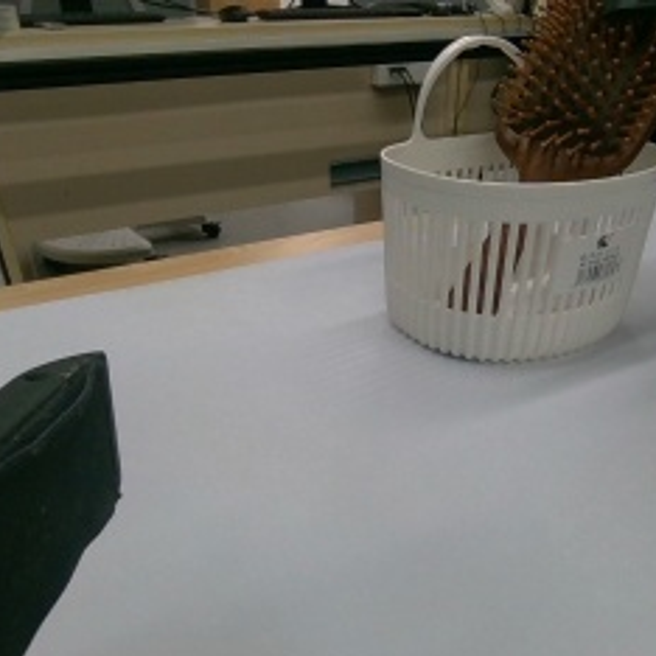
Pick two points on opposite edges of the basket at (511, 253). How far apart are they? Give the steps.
Physical span ≈ 15.4 cm
Edge pixels: (387, 149), (629, 286)
Span in the image = √((629 − 387)² + (286 − 149)²) = 278 px
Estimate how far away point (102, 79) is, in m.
1.001
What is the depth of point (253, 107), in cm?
142.4
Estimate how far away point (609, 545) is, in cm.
22.4
